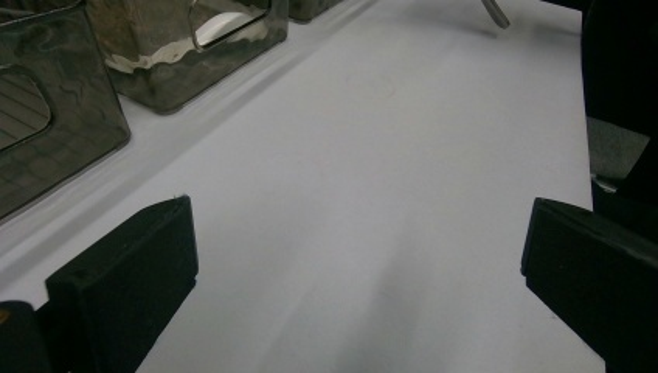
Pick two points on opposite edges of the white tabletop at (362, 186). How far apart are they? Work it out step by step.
True size ≈ 31.4 cm
Endpoints: (61, 186), (588, 186)
Apparent size = 588 − 61 = 527 px
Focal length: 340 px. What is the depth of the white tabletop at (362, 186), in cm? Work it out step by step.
Distance = focal length × true size ÷ apparent size = 340 × 31.4 ÷ 527 = 20.3 cm
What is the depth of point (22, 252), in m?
0.149
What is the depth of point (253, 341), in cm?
13.5
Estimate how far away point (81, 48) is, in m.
0.154
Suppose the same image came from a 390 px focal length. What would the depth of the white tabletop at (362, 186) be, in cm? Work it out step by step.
Distance = focal length × true size ÷ apparent size = 390 × 31.4 ÷ 527 = 23.2 cm
